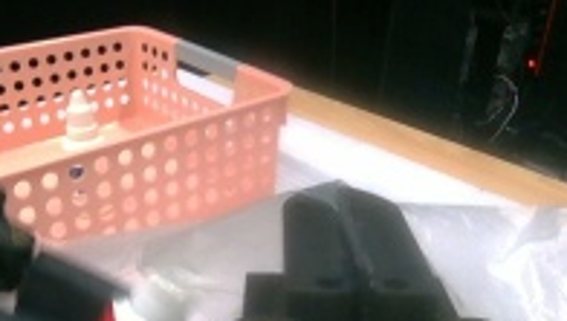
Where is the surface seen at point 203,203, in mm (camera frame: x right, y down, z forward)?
(-53, 29, 416)

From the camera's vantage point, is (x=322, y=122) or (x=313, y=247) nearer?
(x=313, y=247)

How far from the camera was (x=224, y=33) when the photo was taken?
1.494 meters

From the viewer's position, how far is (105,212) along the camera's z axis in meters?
0.367

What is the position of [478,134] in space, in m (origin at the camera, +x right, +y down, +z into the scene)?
(0.606, -0.077, 1.968)

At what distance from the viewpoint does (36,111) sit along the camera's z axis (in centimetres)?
52.7

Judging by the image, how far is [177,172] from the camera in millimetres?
391

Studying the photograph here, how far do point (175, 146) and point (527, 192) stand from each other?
0.942 feet

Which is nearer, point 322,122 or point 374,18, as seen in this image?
point 322,122

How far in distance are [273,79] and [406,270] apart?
0.362 meters

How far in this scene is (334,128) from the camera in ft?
2.003

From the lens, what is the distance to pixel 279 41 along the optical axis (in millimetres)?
1576

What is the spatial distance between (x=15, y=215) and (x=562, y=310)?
286 millimetres

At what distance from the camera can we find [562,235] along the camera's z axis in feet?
1.157

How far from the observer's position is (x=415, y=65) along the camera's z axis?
184.2cm

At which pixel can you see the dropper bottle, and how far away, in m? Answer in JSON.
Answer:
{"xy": [82, 120], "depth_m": 0.406}

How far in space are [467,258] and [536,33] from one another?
69.13 inches

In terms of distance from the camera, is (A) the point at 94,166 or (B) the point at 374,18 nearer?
(A) the point at 94,166
